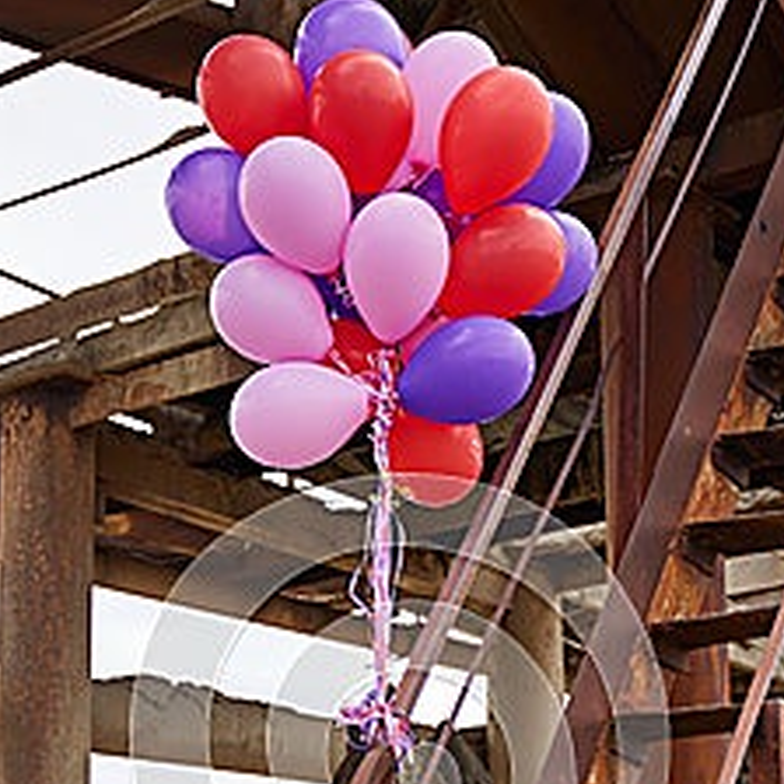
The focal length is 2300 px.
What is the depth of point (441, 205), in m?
4.613
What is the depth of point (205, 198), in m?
4.496
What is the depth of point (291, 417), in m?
4.434
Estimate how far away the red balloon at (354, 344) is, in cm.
459.8
